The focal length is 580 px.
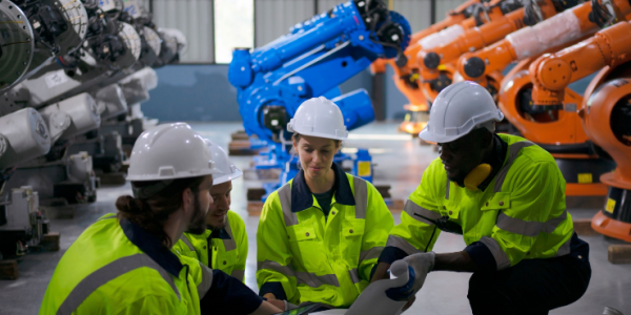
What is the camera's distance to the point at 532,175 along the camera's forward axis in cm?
223

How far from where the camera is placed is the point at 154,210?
5.07 feet

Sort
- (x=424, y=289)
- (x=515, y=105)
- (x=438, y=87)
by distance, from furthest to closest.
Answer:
(x=438, y=87) > (x=515, y=105) > (x=424, y=289)

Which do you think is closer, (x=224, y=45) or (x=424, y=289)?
(x=424, y=289)

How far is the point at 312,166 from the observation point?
2605 millimetres

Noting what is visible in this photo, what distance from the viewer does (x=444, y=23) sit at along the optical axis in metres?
11.5

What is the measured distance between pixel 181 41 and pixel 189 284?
408 inches

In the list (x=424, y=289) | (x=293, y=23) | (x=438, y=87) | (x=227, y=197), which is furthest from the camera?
(x=293, y=23)

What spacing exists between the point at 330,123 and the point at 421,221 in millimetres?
791

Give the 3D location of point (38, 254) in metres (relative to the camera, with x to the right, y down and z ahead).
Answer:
(-2.08, 0.73, 4.40)

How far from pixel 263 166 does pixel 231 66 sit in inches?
49.2

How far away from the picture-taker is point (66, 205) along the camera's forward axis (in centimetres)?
574

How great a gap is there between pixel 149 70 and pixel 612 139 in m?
8.87

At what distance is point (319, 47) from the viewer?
6227 mm

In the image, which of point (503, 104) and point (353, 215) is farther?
point (503, 104)

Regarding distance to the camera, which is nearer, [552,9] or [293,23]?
[552,9]

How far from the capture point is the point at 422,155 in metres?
9.33

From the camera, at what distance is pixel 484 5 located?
338 inches

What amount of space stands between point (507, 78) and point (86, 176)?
4.58 metres

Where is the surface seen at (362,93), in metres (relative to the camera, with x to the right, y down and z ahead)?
(0.49, -0.67, 6.18)

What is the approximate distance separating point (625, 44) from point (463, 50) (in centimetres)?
394

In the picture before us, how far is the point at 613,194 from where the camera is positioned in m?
4.36

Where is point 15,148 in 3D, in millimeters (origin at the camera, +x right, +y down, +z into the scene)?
(-2200, -65, 4285)
